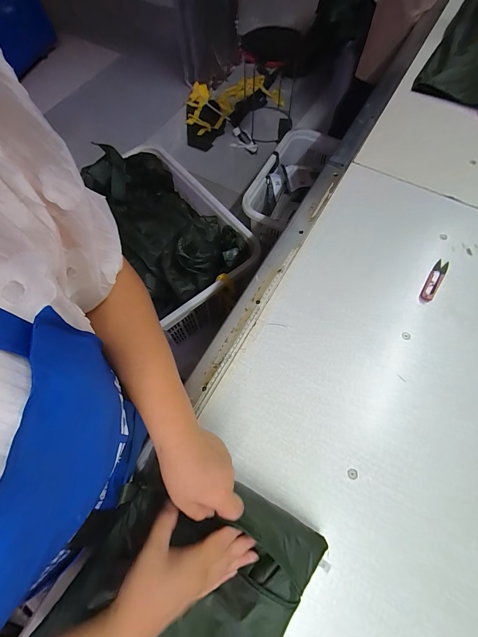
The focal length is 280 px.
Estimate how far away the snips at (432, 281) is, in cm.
54.2
